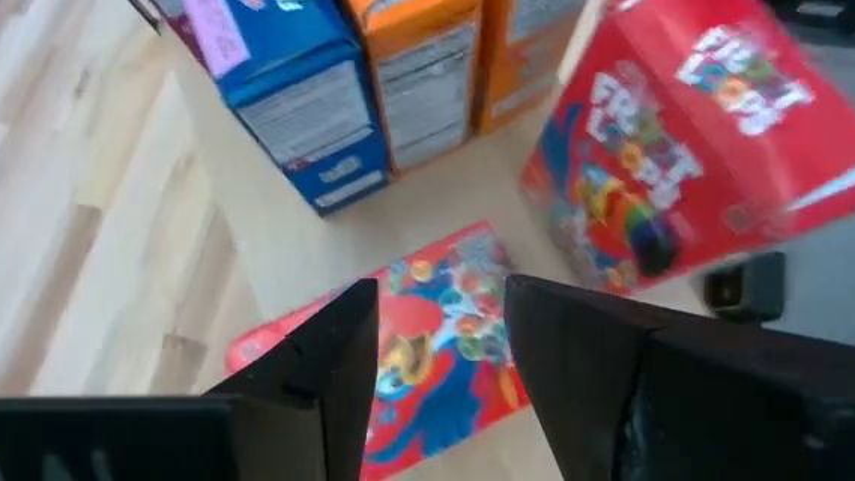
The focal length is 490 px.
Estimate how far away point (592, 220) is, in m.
0.194
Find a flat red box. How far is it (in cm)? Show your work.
Pixel: (413, 338)
Edge pixels: (418, 251), (446, 446)
Span in the image = sqrt((446 - 418)**2 + (446 - 251)**2) = 197 px
Physical span ~ 8.2 cm
Distance = focal length * physical span / span in the image = 490 * 8.2 / 197 = 20.4 cm
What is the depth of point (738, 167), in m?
0.124
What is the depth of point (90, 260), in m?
0.423
